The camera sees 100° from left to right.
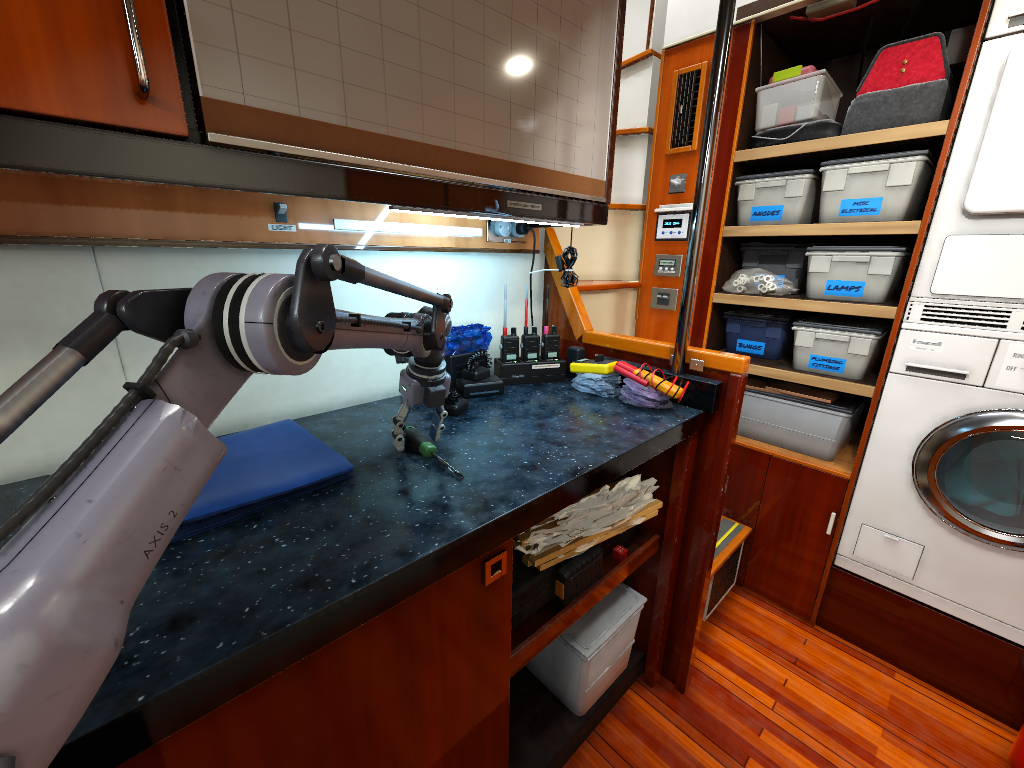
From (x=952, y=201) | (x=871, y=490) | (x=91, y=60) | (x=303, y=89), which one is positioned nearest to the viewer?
(x=91, y=60)

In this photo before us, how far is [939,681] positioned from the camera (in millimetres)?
1309

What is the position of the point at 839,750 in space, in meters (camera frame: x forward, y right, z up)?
(1.148, 0.880, -0.984)

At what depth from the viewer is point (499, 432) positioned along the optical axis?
0.902 meters

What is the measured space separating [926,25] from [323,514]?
2195 mm

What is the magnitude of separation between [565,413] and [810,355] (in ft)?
3.151

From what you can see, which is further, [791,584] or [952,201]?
[791,584]

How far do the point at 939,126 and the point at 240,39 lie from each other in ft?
5.081

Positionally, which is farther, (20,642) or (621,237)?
(621,237)

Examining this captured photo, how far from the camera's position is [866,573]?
1391 millimetres

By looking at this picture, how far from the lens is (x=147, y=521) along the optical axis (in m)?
0.214

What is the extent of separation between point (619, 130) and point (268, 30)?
155.2 cm

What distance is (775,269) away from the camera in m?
1.563

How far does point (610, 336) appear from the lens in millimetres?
1239

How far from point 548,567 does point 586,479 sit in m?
0.297

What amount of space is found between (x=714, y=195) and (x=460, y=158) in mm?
1128

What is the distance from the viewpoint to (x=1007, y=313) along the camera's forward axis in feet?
3.502

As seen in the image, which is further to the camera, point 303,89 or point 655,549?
point 655,549

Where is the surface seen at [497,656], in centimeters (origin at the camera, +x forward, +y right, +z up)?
(73.5, -2.5, -46.9)

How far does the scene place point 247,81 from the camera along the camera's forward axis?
538 millimetres

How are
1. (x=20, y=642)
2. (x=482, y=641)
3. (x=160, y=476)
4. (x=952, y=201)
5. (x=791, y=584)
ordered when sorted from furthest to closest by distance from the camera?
(x=791, y=584) → (x=952, y=201) → (x=482, y=641) → (x=160, y=476) → (x=20, y=642)

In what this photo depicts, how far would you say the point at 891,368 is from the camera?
4.078ft

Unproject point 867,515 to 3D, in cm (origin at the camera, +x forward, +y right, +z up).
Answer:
(135.5, 112.7, -41.7)
